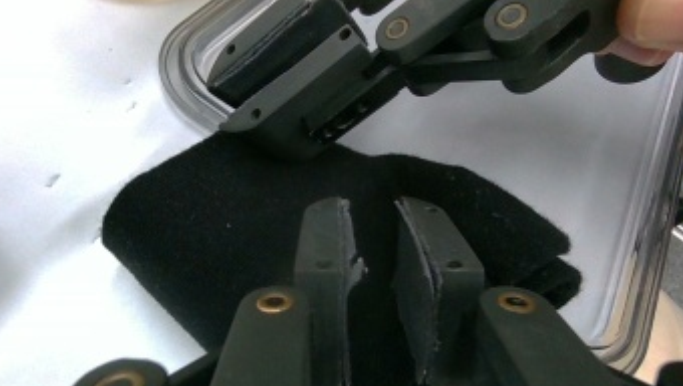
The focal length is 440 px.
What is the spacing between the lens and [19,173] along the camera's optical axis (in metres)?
0.126

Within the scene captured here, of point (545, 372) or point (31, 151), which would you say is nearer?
point (545, 372)

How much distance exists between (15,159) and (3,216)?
0.018 m

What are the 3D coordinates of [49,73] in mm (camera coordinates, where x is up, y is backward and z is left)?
(40, -144, 98)

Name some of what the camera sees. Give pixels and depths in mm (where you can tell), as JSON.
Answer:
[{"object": "clear tray", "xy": [185, 57]}, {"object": "black cloth", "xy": [203, 228], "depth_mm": 98}]

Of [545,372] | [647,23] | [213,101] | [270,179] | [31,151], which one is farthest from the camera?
[213,101]

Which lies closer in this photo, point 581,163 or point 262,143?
point 262,143

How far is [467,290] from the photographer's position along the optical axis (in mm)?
67

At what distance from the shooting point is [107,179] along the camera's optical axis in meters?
0.133

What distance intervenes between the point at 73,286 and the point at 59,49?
0.085 meters

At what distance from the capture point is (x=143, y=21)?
164mm

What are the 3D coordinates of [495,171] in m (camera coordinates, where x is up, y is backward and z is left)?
(0.008, -0.176, -0.061)

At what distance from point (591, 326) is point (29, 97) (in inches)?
8.07

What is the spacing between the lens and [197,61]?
16.0 cm

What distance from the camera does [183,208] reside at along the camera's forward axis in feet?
0.329

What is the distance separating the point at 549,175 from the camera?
18.3 centimetres

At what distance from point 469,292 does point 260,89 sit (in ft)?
0.247

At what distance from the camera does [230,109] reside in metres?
0.152
